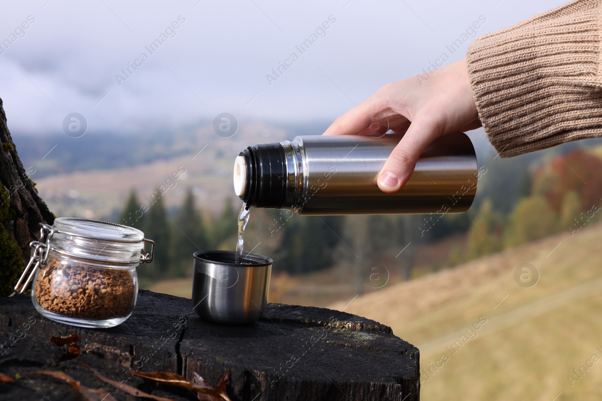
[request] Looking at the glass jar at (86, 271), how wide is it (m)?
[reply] about 0.093 m
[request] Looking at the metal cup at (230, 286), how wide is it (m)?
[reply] about 0.069 m
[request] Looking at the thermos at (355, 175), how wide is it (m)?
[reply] about 0.069 m
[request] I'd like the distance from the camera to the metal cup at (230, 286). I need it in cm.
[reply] about 65.9 cm
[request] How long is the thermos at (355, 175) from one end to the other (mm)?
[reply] about 219 mm
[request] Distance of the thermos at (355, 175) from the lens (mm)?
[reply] about 659 mm
